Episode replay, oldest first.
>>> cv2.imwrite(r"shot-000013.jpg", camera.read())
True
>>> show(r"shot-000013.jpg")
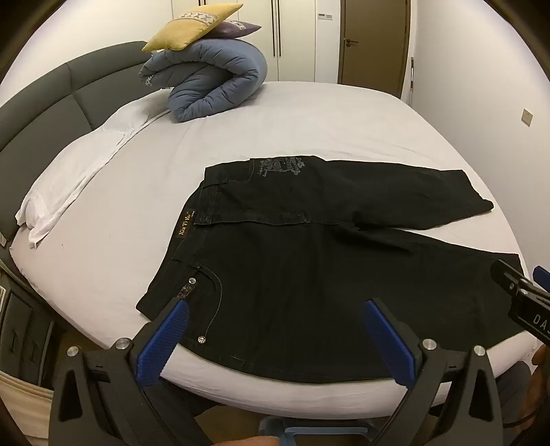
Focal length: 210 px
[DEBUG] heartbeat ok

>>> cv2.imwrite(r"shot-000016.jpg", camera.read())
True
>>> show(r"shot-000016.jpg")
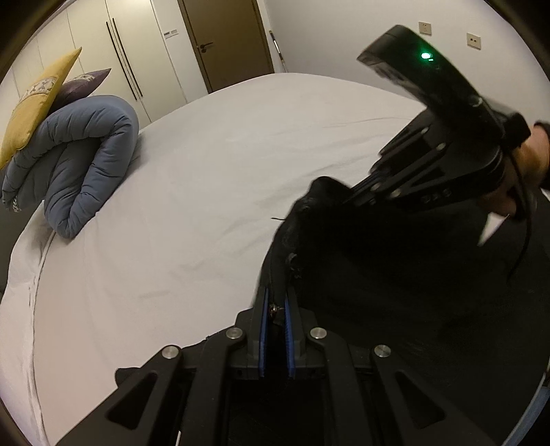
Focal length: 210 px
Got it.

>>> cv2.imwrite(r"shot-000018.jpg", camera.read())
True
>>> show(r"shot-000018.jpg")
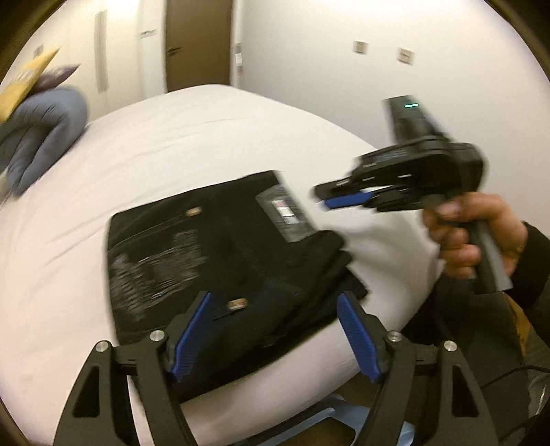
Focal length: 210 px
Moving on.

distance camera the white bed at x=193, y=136 About 468mm.
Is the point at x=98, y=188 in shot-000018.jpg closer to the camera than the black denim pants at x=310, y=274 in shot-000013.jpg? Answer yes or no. No.
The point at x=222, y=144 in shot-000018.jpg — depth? About 433mm.
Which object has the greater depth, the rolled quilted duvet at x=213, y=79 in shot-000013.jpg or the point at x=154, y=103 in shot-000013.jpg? The point at x=154, y=103 in shot-000013.jpg.
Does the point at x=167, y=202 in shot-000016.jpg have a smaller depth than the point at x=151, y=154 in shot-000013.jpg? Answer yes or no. Yes.
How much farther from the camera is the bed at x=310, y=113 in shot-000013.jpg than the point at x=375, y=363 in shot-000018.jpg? 612mm.
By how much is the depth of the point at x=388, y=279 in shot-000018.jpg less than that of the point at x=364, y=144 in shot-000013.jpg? 302mm.
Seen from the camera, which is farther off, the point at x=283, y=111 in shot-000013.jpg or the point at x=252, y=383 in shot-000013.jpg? The point at x=283, y=111 in shot-000013.jpg.
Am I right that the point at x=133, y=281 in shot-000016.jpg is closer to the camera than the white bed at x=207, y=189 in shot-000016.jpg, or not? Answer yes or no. Yes.
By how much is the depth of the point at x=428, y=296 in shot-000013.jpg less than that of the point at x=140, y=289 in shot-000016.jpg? 43mm.
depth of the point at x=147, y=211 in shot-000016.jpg About 390mm.
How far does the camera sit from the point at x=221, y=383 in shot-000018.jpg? About 141mm.
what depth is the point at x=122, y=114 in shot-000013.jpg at About 752mm.
